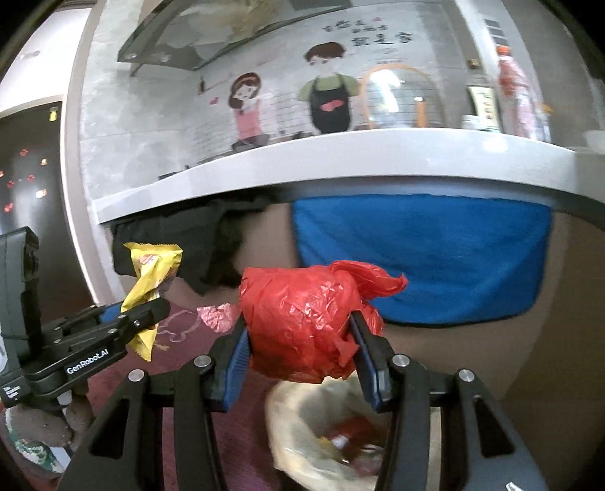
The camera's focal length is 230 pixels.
Report the depth value at point <481, 294>. Report lengths in centimetres.
23.2 cm
From the camera's viewpoint, is point <290, 415> closer in than point <444, 143>? Yes or no?
no
Give me the depth of point <363, 109>. Report lengths in centimetres.
66.3 cm
Judging from the image, how far is point <363, 109> from point <433, 273> (centimetres)?
66.7 cm
Looking at this photo, what's the depth of point <433, 273> (centimetres)?
25.7 cm
What is the Euclidean distance between point <228, 250> and point <290, 415> (centimetres)?
26.2 cm
